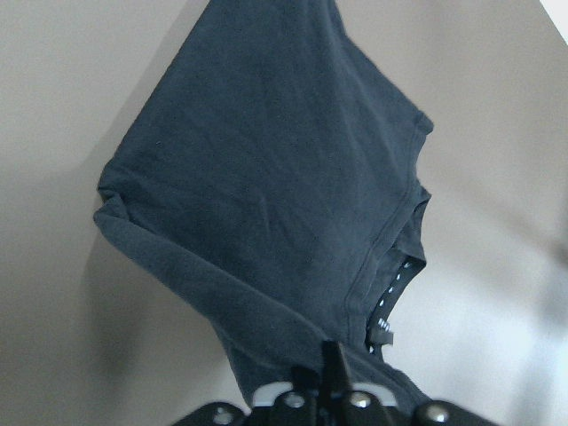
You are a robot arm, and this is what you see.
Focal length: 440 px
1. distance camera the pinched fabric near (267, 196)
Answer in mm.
333
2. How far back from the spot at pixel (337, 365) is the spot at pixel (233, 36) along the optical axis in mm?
172
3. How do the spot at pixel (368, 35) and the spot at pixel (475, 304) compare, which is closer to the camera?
spot at pixel (368, 35)
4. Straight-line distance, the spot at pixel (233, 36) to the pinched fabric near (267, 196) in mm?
118
